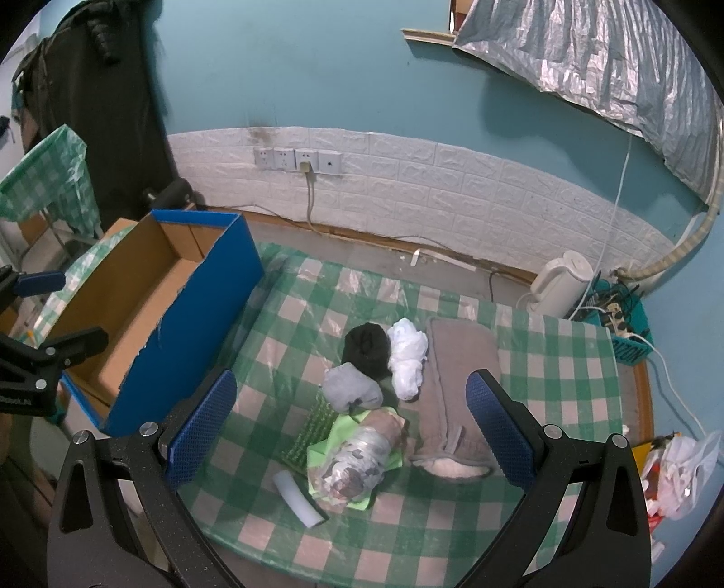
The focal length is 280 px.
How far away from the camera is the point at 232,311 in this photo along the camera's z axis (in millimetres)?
351

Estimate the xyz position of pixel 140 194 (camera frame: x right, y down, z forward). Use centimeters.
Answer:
(-89.1, -42.2, 88.8)

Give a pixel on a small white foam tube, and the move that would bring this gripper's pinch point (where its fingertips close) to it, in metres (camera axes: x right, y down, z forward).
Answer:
[299, 498], offset (-0.051, 0.167, 0.091)

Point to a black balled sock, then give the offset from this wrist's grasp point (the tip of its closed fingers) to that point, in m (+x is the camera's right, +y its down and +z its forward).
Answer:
[367,348], offset (0.018, 0.025, 0.176)

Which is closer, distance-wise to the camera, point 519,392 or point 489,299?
point 519,392

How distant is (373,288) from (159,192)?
3.791 ft

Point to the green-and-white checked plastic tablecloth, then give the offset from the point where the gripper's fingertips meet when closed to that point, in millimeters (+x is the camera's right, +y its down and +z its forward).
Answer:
(566, 376), offset (315, 84, 176)

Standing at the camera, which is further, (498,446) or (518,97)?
(518,97)

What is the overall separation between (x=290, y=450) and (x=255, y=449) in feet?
0.129

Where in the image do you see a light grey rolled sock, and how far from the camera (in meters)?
(351, 387), 0.266 meters

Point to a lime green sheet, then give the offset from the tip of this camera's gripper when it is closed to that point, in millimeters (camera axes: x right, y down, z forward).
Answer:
(324, 448), offset (-27, 123, 127)

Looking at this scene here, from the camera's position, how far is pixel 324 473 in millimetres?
206

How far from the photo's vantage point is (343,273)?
0.401 m

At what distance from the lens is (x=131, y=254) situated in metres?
0.363

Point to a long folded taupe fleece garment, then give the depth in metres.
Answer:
[457, 385], 0.291 metres

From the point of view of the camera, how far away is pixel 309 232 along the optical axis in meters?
1.052

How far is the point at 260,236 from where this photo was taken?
1.059m

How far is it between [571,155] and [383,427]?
31.90 inches

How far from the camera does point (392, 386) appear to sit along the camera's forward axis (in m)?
0.297

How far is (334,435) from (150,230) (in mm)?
441

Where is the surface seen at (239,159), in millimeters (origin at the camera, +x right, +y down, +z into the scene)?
(-416, -505, 910)

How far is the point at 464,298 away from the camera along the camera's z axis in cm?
37.5

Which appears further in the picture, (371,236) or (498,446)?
(371,236)
